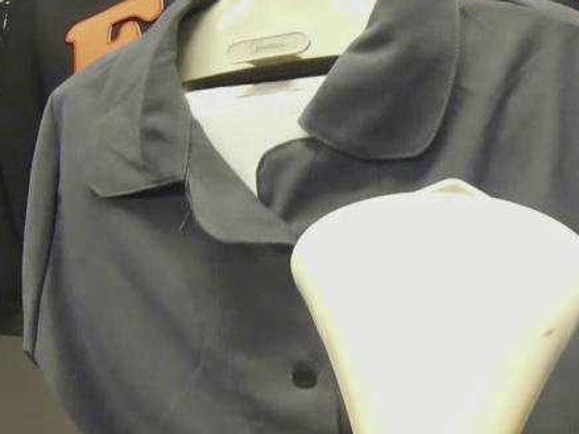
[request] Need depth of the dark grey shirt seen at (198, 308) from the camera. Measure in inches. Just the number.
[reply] 10.5
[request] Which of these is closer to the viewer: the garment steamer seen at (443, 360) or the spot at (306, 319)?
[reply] garment steamer seen at (443, 360)
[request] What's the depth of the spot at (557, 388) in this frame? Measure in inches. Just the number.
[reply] 7.8
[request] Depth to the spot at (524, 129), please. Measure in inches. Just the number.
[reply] 7.8
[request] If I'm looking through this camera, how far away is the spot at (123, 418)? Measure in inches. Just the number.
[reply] 11.9
